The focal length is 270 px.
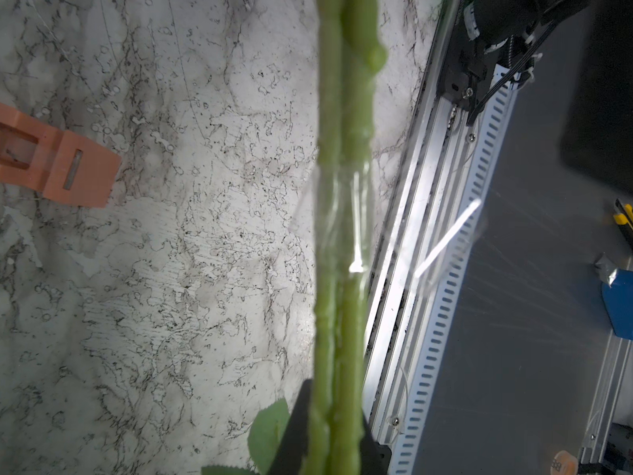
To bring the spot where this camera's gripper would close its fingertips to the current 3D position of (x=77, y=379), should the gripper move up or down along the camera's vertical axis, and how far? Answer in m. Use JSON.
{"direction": "down", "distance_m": 0.059}

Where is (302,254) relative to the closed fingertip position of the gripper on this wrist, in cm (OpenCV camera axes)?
(-1.6, -3.5, 18.7)

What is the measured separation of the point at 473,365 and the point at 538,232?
21.8 centimetres

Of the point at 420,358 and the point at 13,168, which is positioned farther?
the point at 420,358

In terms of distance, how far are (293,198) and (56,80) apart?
0.20 m

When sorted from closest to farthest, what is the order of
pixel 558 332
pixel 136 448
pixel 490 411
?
1. pixel 136 448
2. pixel 490 411
3. pixel 558 332

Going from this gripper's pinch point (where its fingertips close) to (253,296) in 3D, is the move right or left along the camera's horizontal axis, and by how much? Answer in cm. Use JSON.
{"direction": "left", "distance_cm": 6.4}

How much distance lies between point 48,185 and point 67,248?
0.221ft

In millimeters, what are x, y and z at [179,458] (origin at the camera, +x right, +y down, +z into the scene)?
(-131, 197, 252)

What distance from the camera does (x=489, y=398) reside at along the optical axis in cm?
39.1

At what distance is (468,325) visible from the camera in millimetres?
366

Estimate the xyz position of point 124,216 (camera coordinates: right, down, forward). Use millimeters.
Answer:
(-162, -16, 228)

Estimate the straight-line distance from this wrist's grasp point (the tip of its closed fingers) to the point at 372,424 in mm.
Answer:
287

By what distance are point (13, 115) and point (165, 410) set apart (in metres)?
0.24

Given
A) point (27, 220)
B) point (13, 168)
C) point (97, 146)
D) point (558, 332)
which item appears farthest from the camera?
point (558, 332)

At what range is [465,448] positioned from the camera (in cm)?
38.0

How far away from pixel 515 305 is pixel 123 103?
532 millimetres

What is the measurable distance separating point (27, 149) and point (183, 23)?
0.15m

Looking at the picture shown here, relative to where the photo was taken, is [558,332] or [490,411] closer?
[490,411]

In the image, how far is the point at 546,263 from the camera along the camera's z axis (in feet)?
1.36

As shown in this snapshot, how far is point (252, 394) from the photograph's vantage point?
27.1 centimetres

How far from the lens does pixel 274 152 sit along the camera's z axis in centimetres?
26.6

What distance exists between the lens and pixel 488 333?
38.1 centimetres

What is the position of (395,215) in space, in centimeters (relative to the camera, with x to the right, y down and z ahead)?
(9.5, -2.4, 31.6)

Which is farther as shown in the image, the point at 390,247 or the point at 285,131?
the point at 390,247

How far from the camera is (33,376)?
0.21m

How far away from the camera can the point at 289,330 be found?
0.921 feet
